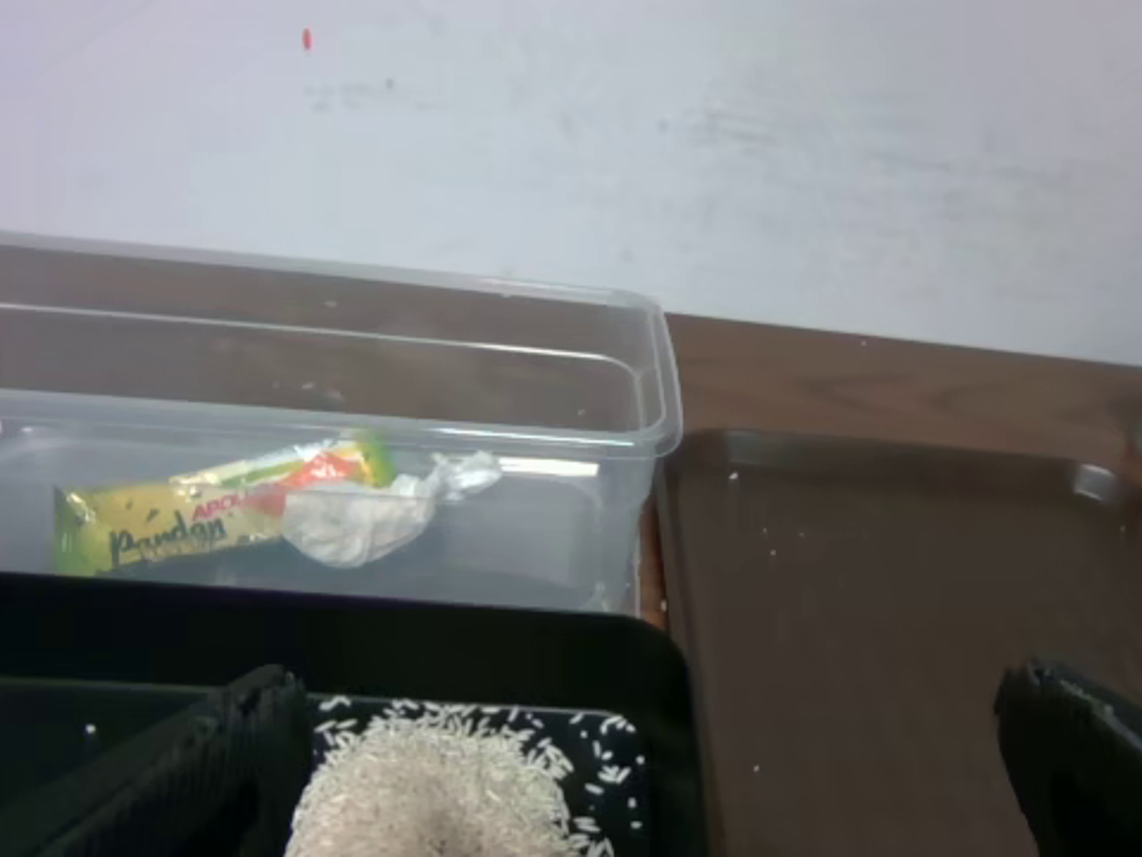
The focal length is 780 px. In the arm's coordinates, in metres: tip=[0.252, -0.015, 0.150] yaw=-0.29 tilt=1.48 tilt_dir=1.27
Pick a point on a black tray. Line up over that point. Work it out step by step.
Black tray: at (39, 665)
Where the gripper would land: below the image
Gap right in the image ≈ -0.189 m
Gap up in the image ≈ 0.119 m
Image right, in the arm's axes = (cos(yaw), sin(yaw)) = (cos(-0.29), sin(-0.29)) = (0.958, -0.286)
Image up, in the arm's axes = (-sin(yaw), cos(yaw)) = (0.286, 0.958)
Move = gap right × image right + gap up × image up = -0.189 × (0.958, -0.286) + 0.119 × (0.286, 0.958) = (-0.147, 0.168) m
New position = tip + move = (0.252, -0.015) + (-0.147, 0.168) = (0.105, 0.153) m
Length of the move = √((-0.147)² + 0.168²) = 0.223 m
Lined up already (within 0.02 m)? 0.223 ≥ 0.02, so no
